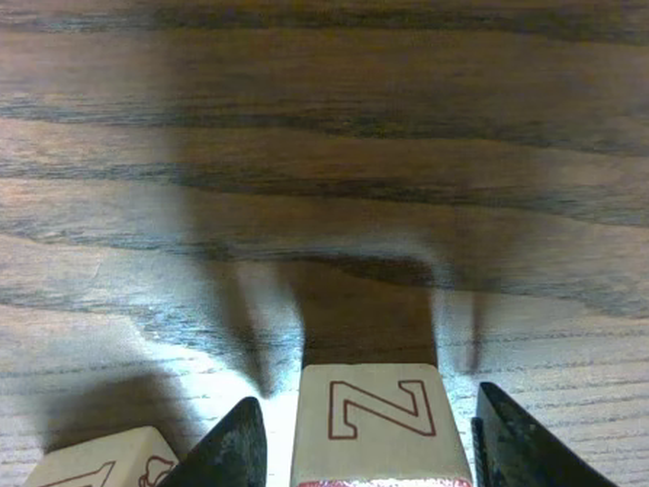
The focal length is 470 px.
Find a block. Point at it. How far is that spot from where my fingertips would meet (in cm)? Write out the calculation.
Where the fingertips would meet: pixel (355, 432), depth ≈ 9.5 cm
Block: pixel (379, 470), depth ≈ 7.6 cm
Forward = object depth − fingertip depth = 7.6 − 9.5 = -1.9 cm
Right of the fingertips ≈ 0.4 cm
Down from the fingertips ≈ -0.1 cm
Straight-line distance = √(forward² + right² + down²) = √((-1.9)² + 0.4² + (-0.1)²) = 1.9 cm
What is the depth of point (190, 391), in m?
0.10
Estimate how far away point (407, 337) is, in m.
0.10
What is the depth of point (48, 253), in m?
0.09
